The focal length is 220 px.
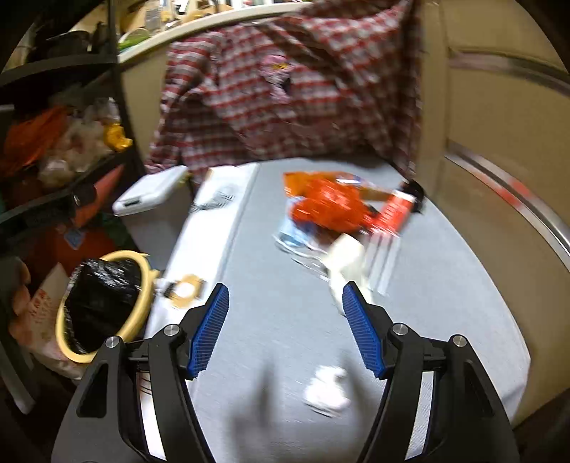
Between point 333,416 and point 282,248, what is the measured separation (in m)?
0.235

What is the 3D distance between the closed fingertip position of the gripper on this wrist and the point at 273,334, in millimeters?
111

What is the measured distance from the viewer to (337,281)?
238mm

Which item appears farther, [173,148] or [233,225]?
[173,148]

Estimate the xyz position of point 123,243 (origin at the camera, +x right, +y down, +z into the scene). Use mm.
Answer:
(-600, 34, 652)

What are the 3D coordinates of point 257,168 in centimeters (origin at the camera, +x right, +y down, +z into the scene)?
(-7.7, -18.6, 60.3)

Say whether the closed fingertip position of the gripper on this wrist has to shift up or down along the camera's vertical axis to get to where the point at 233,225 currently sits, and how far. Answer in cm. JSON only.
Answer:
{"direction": "up", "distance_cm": 5.0}

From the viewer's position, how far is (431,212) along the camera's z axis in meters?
0.348

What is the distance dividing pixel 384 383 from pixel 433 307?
11.1cm

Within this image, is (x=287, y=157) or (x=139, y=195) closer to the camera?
(x=139, y=195)

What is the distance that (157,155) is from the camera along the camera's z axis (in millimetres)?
611

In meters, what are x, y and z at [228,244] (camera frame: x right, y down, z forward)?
(-0.089, 0.017, 0.340)

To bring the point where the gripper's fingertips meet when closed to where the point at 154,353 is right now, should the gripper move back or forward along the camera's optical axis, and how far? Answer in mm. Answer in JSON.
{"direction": "back", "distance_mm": 71}

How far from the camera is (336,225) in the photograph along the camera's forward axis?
28.9 cm

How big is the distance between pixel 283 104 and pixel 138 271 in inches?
21.69

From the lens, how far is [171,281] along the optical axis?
0.941 feet

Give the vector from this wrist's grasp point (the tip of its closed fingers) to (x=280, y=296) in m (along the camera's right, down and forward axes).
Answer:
(-0.006, 0.038, 0.125)

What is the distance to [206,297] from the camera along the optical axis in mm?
257

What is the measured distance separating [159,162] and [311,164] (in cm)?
50.2

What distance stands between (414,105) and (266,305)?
47.5 centimetres

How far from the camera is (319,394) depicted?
0.468 feet

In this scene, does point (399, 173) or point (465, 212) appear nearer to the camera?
point (465, 212)

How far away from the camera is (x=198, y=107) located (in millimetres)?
553

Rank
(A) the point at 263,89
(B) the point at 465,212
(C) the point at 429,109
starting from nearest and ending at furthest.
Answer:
(B) the point at 465,212 < (C) the point at 429,109 < (A) the point at 263,89

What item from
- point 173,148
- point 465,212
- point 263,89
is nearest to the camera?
point 465,212

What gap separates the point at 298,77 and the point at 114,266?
633mm

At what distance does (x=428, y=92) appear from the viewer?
0.292 metres
